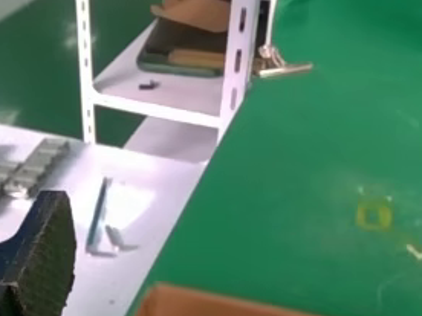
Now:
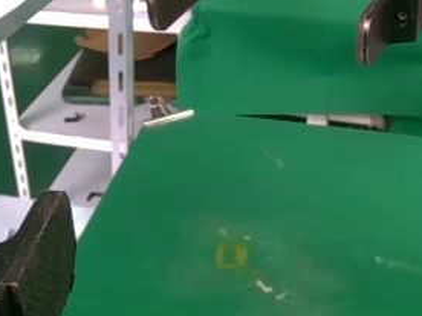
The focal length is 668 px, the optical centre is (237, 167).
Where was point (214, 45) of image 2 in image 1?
[313, 9]
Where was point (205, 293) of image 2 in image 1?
[350, 254]
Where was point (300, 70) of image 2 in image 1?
[404, 44]
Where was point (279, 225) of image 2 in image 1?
out of view
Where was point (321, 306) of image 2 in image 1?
out of view
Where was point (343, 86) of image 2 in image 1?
out of view
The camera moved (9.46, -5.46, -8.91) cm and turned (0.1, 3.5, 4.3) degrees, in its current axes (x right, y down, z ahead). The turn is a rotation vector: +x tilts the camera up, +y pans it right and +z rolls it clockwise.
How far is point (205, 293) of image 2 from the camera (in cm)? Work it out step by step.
Same point in image 1: (350, 254)
Lens distortion: small
Corrected for the turn = (350, 254) rotated by (-0.1, -3.5, -4.3) degrees = (315, 247)
Disparity in x = 315 - 205 = 110 px
Pixels from centre = 315 - 237 = 78 px
Depth = (focal length * move right - pixels from centre * move ahead) / disparity = (668 * 9.46 - 78 * (-8.91)) / 110 = (6319.28 - (-694.98)) / 110 = 7014.26 / 110 = 63.8 cm
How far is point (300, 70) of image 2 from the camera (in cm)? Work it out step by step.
Same point in image 1: (404, 44)
Lens distortion: small
Corrected for the turn = (404, 44) rotated by (-0.1, -3.5, -4.3) degrees = (352, 36)
Disparity in x = 352 - 300 = 52 px
Pixels from centre = 352 - 237 = 115 px
Depth = (focal length * move right - pixels from centre * move ahead) / disparity = (668 * 9.46 - 115 * (-8.91)) / 52 = (6319.28 - (-1024.65)) / 52 = 7343.93 / 52 = 141.2 cm
